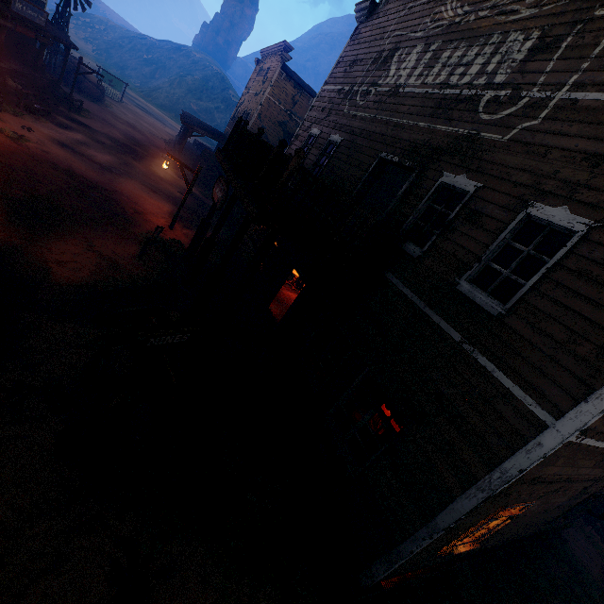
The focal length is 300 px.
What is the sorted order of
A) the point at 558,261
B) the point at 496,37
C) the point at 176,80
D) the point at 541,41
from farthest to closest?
the point at 176,80 → the point at 496,37 → the point at 541,41 → the point at 558,261

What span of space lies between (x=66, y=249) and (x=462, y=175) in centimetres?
1086

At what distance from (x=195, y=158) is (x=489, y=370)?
32.9m

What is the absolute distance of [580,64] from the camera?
4.89 meters

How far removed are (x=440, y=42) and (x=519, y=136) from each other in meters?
4.59

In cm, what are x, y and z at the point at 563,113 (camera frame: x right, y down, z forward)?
(420, -302, 484)

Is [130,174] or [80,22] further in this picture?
[80,22]

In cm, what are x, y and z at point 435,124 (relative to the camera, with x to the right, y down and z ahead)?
(310, -413, 701)

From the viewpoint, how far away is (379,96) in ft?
30.4

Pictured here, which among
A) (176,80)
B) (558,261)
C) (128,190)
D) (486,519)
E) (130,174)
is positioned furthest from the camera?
(176,80)

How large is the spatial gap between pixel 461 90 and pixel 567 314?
5588 millimetres

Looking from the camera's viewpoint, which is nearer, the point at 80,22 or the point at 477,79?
the point at 477,79

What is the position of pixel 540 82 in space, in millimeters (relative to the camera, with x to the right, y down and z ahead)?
(4201, -3868, 5324)

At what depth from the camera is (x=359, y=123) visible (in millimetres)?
9688

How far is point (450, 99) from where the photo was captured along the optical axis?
6.89m

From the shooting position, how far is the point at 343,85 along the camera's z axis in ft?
37.6

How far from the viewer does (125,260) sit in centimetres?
1053

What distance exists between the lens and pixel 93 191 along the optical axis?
13477 mm

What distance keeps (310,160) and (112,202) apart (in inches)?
359

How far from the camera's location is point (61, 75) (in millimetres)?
22859

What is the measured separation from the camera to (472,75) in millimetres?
6637

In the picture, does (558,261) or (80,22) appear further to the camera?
(80,22)

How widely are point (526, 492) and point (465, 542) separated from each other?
1.88m
